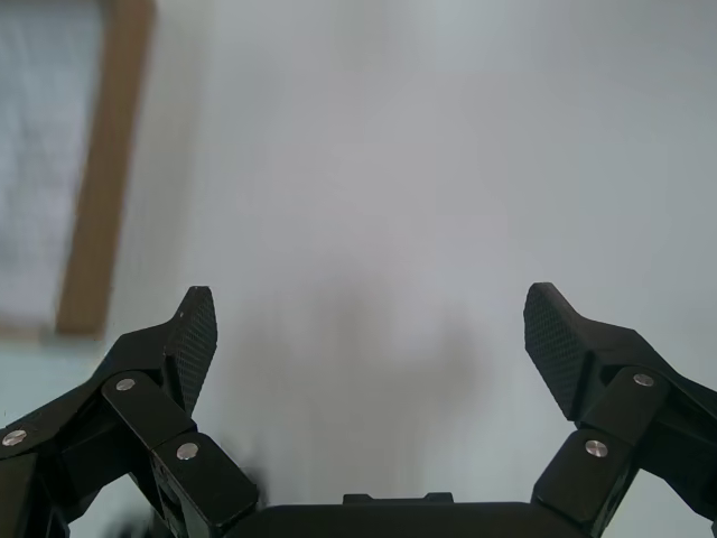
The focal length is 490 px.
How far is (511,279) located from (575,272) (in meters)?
0.036

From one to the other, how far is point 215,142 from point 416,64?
0.126 m

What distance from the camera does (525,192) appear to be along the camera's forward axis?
0.921 ft

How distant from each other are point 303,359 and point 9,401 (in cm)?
16.0

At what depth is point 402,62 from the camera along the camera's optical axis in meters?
0.290

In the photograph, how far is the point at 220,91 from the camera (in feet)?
0.930

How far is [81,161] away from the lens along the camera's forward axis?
0.279 metres

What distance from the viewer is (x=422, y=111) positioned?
286 mm

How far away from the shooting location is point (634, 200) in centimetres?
28.2

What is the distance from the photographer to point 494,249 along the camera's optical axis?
0.902 ft

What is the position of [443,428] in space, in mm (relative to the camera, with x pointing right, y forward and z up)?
(44, 259, -85)

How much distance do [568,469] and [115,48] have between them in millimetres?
299

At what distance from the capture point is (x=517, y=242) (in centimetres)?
27.6

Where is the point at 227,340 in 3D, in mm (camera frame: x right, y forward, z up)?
(-71, 262, -39)

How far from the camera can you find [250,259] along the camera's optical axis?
0.269 m

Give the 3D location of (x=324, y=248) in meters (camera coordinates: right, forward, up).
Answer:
(-0.019, 0.271, 0.011)

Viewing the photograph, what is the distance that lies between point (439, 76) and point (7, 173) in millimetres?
261

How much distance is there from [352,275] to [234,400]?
0.092 m
